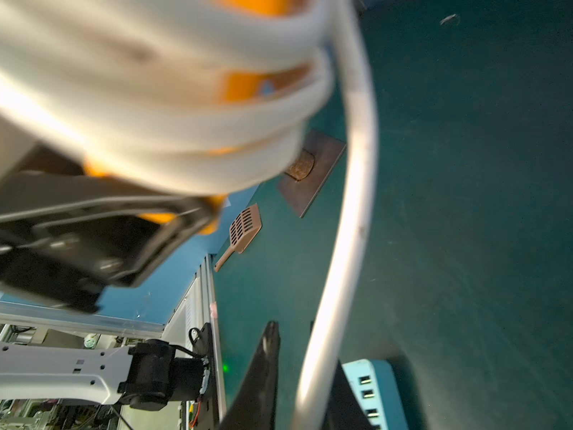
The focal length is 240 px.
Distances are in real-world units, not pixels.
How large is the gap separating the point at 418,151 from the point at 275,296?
0.975 ft

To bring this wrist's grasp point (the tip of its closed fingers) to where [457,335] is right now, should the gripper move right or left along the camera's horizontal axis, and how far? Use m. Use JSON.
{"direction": "right", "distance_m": 0.142}

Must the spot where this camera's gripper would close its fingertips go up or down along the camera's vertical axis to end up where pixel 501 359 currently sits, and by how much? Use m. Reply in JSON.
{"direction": "down", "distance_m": 0.054}

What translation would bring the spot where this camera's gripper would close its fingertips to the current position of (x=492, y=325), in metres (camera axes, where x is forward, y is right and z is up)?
(0.093, 0.160, -0.035)

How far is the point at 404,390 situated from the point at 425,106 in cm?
30.4

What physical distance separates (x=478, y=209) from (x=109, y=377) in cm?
54.3

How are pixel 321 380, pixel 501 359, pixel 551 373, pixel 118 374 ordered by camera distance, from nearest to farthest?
pixel 321 380 < pixel 551 373 < pixel 501 359 < pixel 118 374

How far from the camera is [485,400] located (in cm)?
18.1

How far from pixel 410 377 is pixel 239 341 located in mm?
313

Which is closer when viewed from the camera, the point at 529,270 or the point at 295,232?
the point at 529,270

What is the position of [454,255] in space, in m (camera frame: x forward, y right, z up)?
(0.227, 0.159, -0.035)

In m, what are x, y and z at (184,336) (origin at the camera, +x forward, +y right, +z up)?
(0.641, -0.263, -0.291)

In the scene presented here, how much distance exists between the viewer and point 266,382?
0.227ft

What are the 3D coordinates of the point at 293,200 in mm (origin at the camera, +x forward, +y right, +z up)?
(474, 14, 28)

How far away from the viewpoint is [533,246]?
187 millimetres

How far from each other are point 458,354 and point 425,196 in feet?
0.472

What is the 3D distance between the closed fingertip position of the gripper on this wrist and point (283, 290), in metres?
0.316

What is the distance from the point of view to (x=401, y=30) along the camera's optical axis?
0.400 m

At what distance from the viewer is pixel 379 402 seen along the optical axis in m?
0.212

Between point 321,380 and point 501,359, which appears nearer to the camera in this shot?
point 321,380

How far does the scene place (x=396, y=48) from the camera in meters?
0.393

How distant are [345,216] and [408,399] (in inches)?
9.18

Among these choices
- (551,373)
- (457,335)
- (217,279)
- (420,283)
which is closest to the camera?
(551,373)

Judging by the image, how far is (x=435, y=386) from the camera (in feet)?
0.681

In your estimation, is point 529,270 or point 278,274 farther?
point 278,274

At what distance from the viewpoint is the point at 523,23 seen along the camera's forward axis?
0.807ft

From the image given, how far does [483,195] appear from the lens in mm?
224
